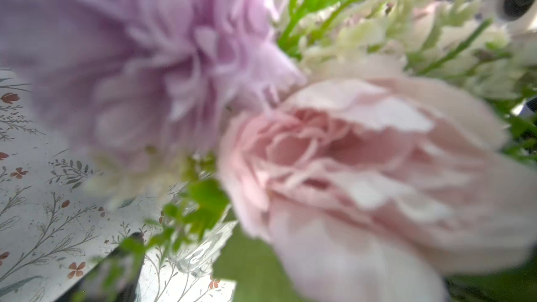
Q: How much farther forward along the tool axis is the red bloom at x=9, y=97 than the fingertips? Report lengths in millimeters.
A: 184 mm or so.
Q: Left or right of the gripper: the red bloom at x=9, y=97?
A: I'm going with left.
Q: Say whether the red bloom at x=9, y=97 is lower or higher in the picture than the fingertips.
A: In the picture, the red bloom at x=9, y=97 appears higher than the fingertips.
